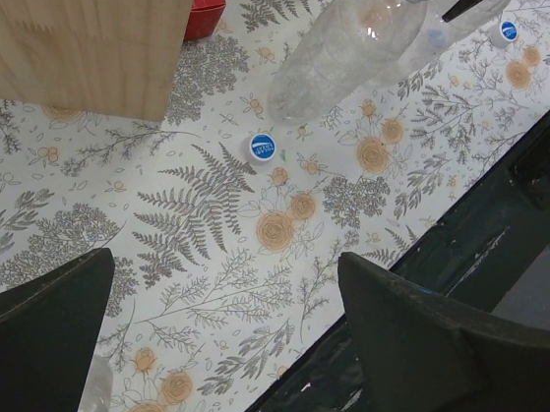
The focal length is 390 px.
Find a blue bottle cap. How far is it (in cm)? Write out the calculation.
Location: (262, 146)
Endpoints: (262, 134), (262, 161)
Apparent size = 161 − 134 = 27 px
Real size ≈ 2.8 cm
Depth = focal length × real size ÷ apparent size = 390 × 2.8 ÷ 27 = 40.4 cm
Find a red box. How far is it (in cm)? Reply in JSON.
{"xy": [210, 2], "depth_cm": 35.3}
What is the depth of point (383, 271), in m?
0.120
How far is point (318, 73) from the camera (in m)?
0.308
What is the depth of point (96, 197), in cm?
35.3
